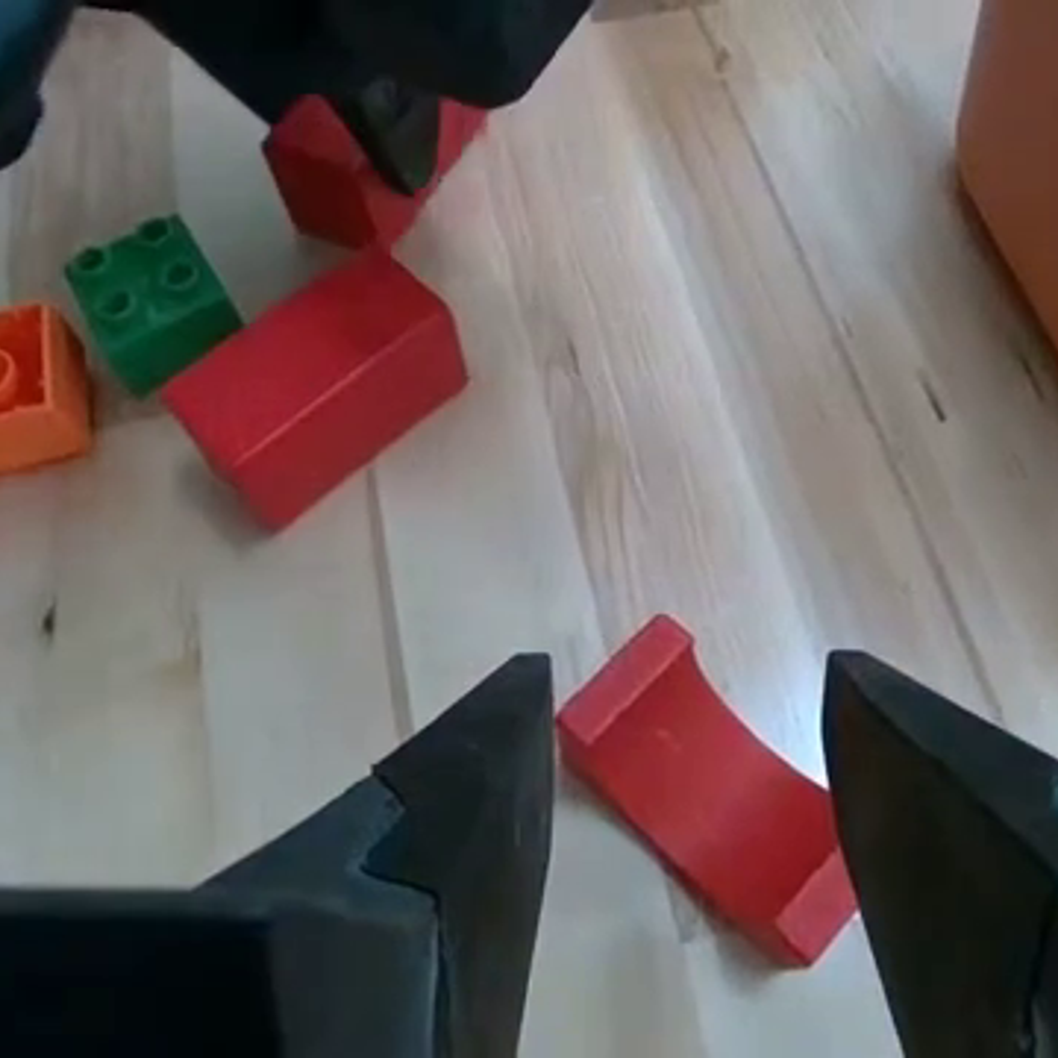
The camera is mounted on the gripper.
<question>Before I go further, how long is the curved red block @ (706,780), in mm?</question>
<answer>60</answer>
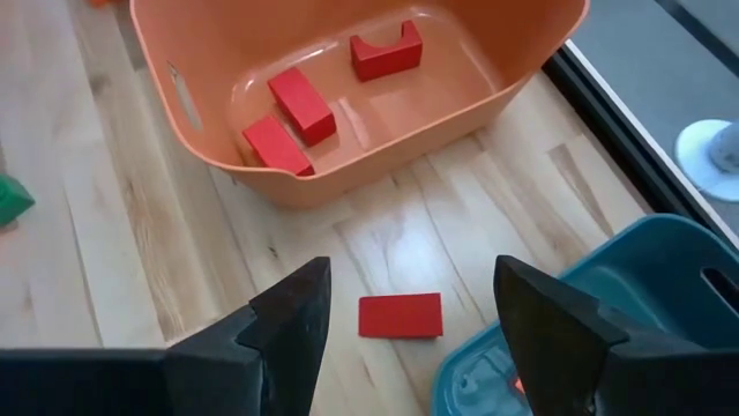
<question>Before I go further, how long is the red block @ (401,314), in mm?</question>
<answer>64</answer>
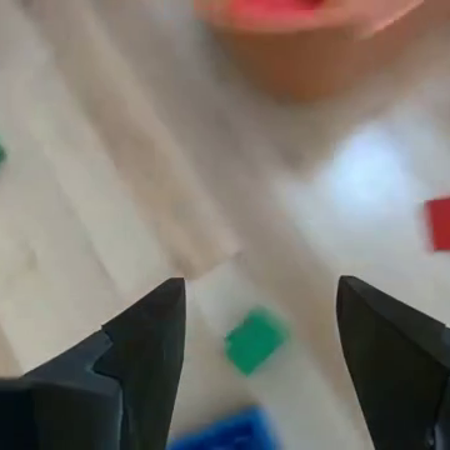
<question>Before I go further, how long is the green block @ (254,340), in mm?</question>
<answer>37</answer>
